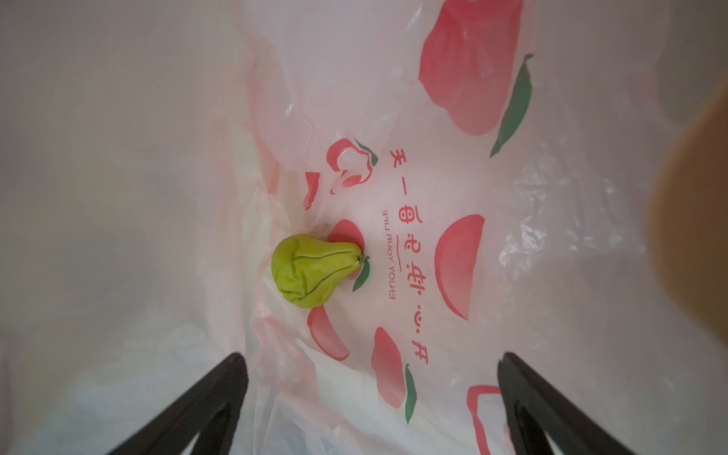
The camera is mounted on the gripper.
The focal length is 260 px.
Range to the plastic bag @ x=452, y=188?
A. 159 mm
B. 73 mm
A.
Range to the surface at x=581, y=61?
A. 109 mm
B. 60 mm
A.
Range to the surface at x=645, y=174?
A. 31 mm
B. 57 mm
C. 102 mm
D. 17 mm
C.
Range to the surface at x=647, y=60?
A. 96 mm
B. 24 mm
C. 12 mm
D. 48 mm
A.
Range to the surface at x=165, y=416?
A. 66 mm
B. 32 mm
A.
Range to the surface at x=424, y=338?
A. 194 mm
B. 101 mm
A.
